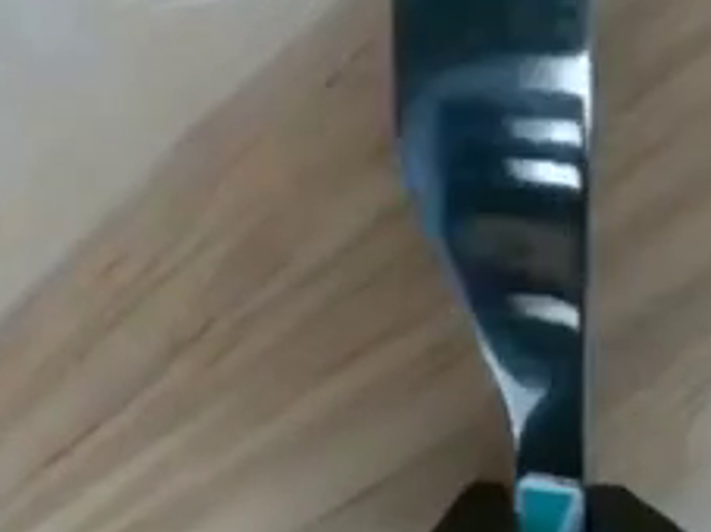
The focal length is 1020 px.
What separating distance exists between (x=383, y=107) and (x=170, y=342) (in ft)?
0.10

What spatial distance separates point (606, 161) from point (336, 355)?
1.29 inches

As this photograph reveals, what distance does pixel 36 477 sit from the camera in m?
0.11

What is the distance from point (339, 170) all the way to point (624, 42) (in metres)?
0.03

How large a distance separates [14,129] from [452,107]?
0.04 meters

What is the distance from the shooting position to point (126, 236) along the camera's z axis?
100mm

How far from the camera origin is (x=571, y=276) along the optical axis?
0.10 metres

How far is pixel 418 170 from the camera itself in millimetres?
95

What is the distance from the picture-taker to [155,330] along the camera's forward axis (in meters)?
0.10

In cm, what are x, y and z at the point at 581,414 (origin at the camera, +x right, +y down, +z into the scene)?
(2.3, 1.5, 9.9)

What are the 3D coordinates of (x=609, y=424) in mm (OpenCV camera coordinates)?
(27, 17, 105)

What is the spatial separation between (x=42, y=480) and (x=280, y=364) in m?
0.03

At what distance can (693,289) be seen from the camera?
0.331 feet

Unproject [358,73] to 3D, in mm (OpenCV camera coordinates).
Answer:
(1, -17, 96)

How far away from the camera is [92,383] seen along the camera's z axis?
10.4 cm

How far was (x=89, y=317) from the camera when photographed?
10.2 cm

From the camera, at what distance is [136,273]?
0.10 metres

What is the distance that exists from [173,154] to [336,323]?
22 mm
